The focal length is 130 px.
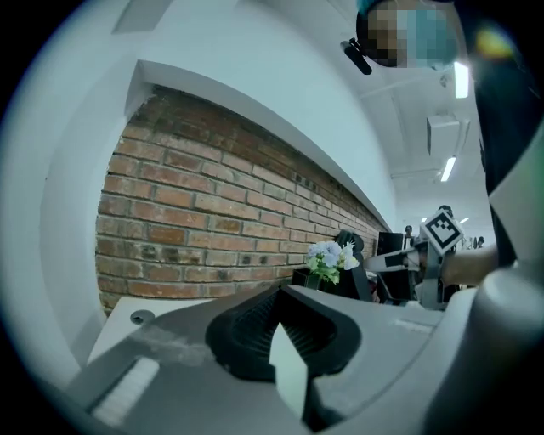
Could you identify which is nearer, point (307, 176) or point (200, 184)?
point (200, 184)

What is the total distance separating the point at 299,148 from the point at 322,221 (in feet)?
1.425

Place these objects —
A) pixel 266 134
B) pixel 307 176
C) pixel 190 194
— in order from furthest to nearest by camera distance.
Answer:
pixel 307 176 > pixel 266 134 > pixel 190 194

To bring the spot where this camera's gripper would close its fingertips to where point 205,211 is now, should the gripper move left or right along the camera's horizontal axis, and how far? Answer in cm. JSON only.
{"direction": "left", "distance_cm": 22.5}

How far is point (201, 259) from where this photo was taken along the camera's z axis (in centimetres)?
36.3

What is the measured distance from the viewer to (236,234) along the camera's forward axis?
1.435 ft

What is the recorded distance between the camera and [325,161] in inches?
23.53

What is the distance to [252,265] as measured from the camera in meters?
0.470

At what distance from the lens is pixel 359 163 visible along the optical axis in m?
0.800

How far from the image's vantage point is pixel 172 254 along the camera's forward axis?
1.027 ft

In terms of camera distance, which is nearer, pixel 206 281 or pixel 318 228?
pixel 206 281

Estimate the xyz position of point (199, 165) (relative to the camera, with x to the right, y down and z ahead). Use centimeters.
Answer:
(-23.9, -17.3, 35.8)

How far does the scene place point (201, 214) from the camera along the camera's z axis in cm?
36.7

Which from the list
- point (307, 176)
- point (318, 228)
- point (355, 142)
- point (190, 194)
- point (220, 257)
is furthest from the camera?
point (355, 142)

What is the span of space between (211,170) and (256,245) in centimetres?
31.4

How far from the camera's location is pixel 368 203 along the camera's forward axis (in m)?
1.059

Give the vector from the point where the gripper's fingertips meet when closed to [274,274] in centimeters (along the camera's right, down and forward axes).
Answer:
(-0.5, 19.0, 42.4)

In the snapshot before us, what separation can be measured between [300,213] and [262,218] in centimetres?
22.1

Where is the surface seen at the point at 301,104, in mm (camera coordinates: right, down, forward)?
(113, -480, 425)

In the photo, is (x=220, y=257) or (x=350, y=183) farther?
(x=350, y=183)

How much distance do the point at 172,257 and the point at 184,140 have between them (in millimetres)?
364

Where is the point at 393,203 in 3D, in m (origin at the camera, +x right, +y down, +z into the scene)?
(2.846, -0.381, 2.417)

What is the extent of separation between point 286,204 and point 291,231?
0.427 feet

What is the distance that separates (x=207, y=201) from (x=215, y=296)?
32.5 cm

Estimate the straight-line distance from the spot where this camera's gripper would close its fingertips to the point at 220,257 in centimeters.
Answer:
35.3

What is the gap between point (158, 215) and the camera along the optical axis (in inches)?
11.47

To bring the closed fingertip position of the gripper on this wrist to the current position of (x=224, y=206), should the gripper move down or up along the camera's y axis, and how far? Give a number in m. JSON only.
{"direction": "up", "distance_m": 0.098}
